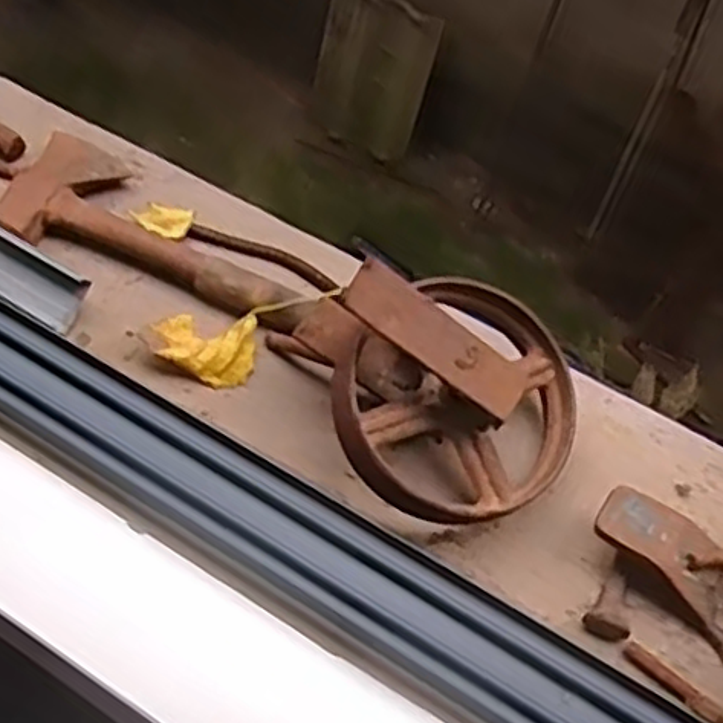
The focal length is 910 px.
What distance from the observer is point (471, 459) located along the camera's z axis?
65.4cm

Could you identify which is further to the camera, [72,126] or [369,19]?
[369,19]

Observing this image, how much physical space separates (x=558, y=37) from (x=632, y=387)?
85.1cm

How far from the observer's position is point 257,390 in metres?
0.72

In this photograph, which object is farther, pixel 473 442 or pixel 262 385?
pixel 262 385

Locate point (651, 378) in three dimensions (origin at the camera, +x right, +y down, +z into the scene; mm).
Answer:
(714, 43, 2289)

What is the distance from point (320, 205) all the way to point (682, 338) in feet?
3.30

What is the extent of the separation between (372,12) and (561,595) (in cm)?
217.5

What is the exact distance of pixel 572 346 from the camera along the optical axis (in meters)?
2.29

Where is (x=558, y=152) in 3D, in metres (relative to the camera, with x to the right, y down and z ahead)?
(0.493, -0.524, 2.355)

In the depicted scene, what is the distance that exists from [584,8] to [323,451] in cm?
176.3

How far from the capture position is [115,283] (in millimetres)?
776

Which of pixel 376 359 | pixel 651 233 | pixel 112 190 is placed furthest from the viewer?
pixel 651 233

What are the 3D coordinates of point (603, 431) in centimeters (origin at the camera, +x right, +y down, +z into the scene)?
(18.6, 5.5, 71.3)

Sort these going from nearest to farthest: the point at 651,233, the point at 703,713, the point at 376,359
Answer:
the point at 703,713 < the point at 376,359 < the point at 651,233

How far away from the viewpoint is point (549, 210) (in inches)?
96.54

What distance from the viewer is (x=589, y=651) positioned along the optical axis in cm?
63.2

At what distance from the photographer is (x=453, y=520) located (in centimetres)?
63.8

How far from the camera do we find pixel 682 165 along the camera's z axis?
2.24m

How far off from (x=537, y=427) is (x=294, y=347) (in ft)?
0.66

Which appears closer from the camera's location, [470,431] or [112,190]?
[470,431]

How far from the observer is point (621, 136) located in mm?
2260

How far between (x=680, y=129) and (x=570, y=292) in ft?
1.68
